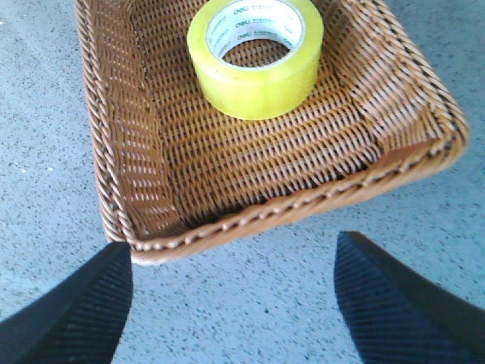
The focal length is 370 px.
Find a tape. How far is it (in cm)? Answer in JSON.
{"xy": [267, 91], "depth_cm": 28.9}
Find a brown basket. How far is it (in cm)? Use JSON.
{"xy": [194, 178], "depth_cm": 30.4}
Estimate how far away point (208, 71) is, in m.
0.293
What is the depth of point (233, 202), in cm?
29.0
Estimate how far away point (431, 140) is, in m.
0.245
